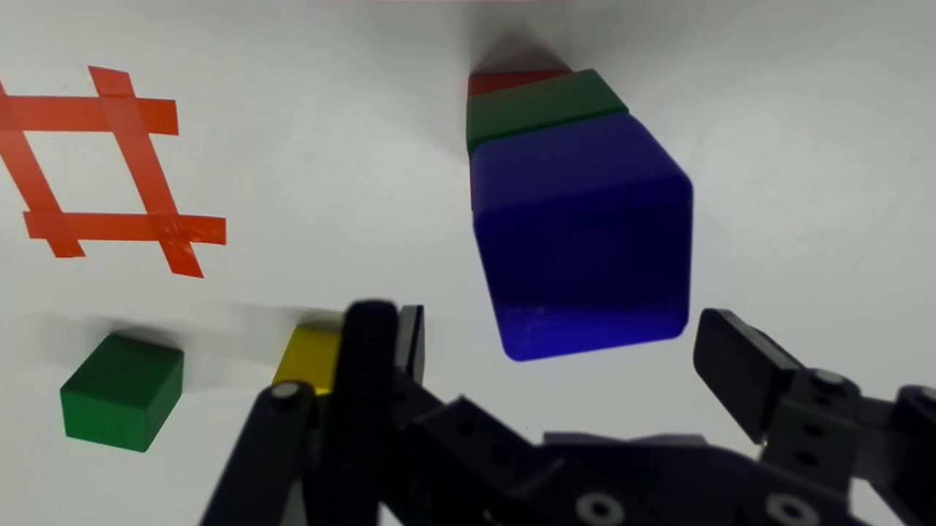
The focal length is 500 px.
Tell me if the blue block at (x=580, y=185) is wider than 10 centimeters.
no
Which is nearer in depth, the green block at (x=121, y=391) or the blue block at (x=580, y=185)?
the blue block
